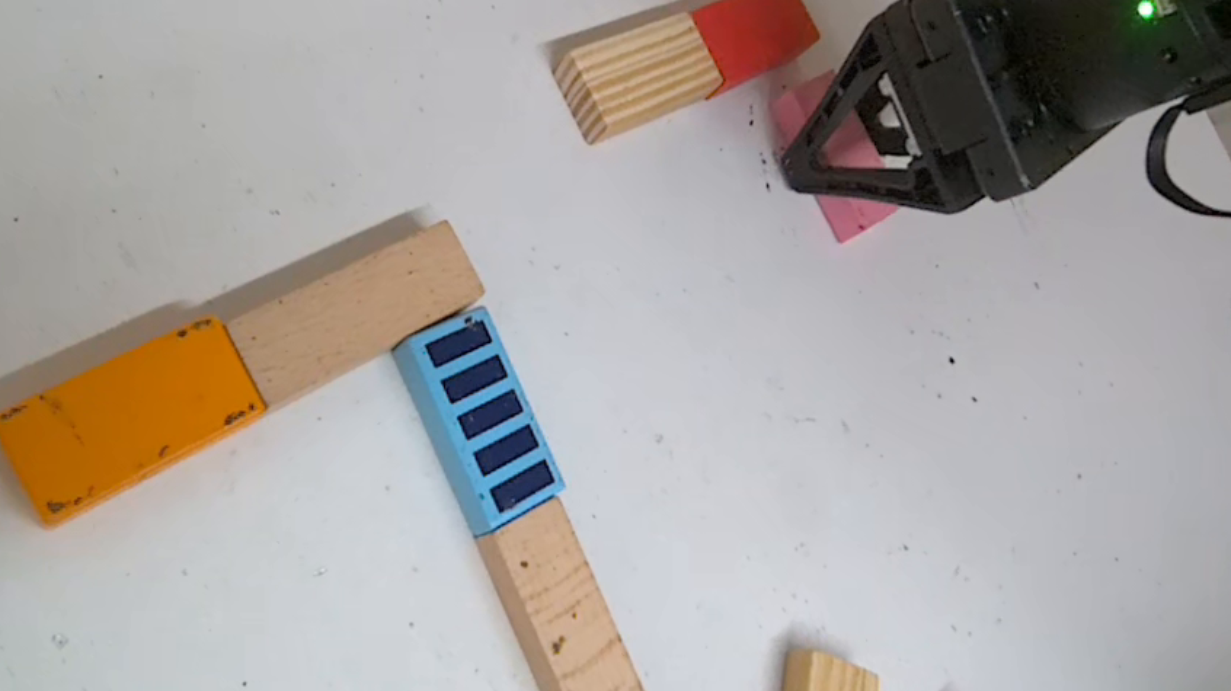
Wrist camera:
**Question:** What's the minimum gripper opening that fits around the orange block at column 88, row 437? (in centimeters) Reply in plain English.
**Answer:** Side to side, the width of the orange block at column 88, row 437 is about 2.8 centimeters.

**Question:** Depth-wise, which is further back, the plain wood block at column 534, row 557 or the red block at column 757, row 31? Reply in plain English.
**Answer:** Ranking the plain wood block at column 534, row 557 and the red block at column 757, row 31 by depth, the farther comes out as the red block.

